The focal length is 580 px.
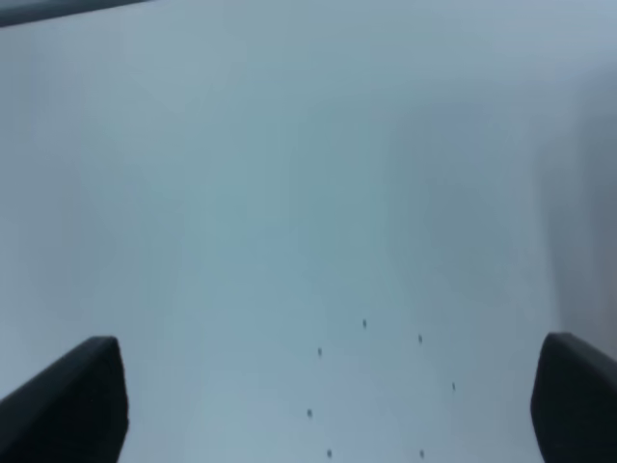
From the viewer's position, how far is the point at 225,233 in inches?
13.59

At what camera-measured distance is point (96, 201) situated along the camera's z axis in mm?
352

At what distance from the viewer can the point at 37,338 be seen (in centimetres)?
34.9

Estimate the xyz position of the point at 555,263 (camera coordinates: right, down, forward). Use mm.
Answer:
(139, 20, 332)

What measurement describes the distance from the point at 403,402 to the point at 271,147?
16.5 cm

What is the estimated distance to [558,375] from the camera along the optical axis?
4.09 inches

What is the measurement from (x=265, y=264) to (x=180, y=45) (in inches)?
5.56

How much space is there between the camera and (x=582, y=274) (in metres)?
0.33

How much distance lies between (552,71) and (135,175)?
250 millimetres

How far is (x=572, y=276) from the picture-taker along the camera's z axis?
0.33 metres

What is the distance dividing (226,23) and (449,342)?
0.23 m

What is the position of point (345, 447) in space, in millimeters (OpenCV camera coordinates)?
(22, 123, 333)

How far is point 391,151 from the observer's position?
1.121 ft

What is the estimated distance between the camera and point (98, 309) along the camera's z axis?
1.142 feet

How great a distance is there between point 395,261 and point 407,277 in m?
0.01

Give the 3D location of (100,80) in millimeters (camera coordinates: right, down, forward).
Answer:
(-125, -89, 357)

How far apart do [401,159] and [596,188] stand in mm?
109

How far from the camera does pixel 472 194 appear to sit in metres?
0.34
